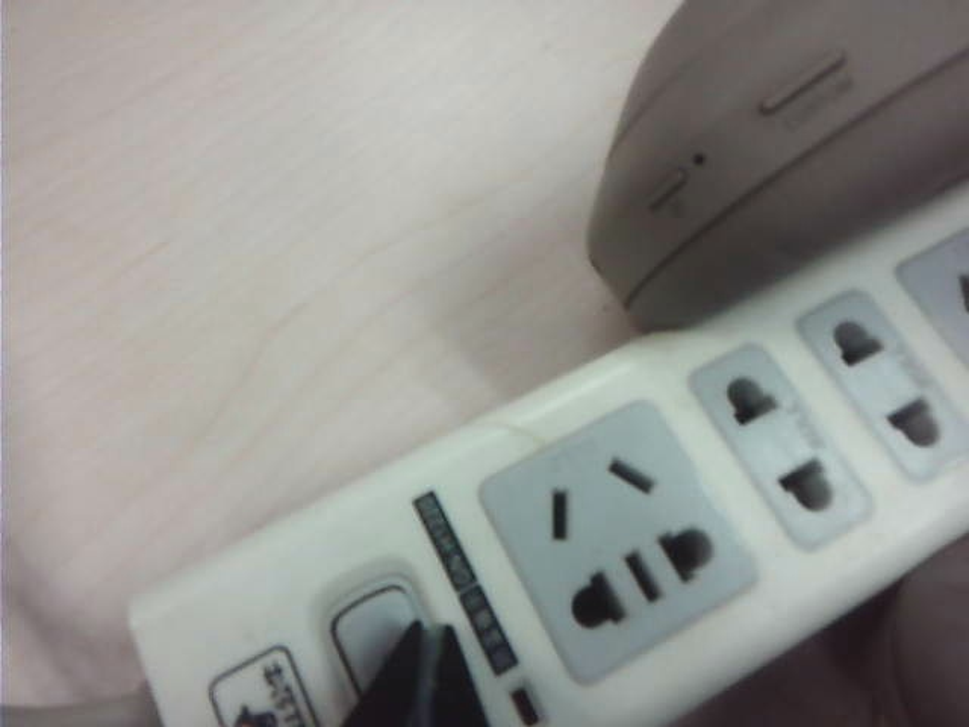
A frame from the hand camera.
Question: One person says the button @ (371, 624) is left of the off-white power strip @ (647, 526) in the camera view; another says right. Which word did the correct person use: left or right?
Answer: Left.

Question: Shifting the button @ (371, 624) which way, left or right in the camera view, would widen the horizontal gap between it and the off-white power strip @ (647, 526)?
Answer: Left.

